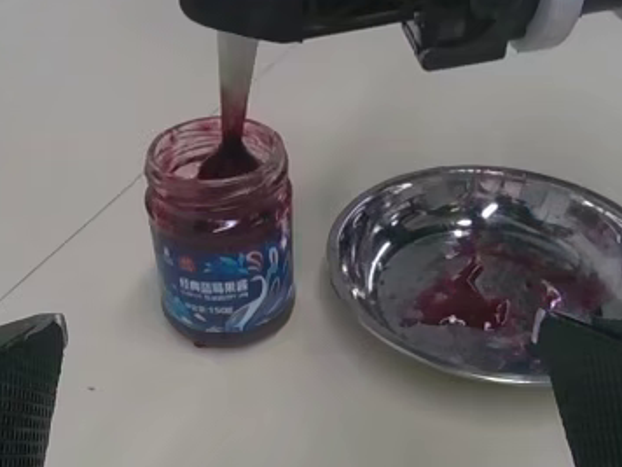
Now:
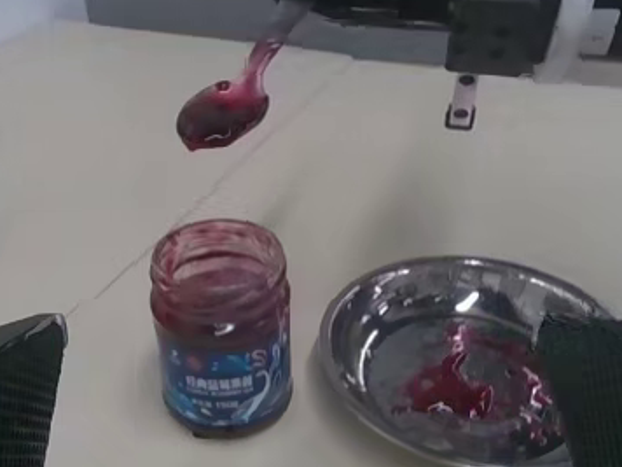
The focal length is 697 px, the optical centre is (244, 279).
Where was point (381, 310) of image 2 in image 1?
[394, 221]
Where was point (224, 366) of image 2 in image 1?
[217, 267]
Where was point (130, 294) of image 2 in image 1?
[131, 211]
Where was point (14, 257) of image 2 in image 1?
[18, 174]
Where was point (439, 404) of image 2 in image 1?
[451, 318]
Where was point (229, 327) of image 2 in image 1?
[223, 226]
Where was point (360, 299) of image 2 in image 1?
[372, 210]
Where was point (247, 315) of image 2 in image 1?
[242, 213]
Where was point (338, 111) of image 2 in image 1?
hidden
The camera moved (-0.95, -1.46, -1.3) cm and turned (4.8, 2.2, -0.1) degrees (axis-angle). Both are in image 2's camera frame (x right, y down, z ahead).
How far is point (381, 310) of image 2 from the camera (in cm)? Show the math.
Same point in image 1: (394, 221)
Lens distortion: small
With the camera's turn undone = (394, 221) rotated by (-4.8, -2.2, 0.1) degrees = (366, 280)
Shift in y = 280 - 310 = -30 px
Pixels from centre = 280 - 279 = 1 px
Depth = (focal length * move down - pixels from centre * move ahead) / shift = (697 * (-1.46) - 1 * (-1.3)) / (-30) = (-1017.62 - (-1.3)) / (-30) = -1016.32 / (-30) = 33.9 cm
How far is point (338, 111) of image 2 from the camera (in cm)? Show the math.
Same point in image 1: hidden, so can't triangulate
Estimated depth ≈ 57.9 cm
